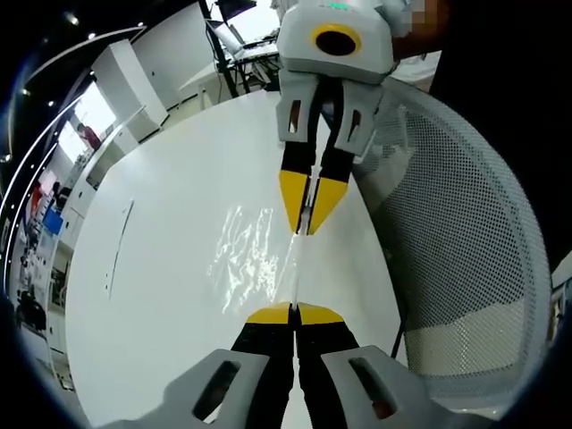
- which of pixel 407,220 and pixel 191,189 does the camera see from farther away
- Pixel 191,189
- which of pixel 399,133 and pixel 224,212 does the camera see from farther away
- Pixel 224,212
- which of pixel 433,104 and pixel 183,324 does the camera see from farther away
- Pixel 183,324
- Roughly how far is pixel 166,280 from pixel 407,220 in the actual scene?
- 40.3 cm
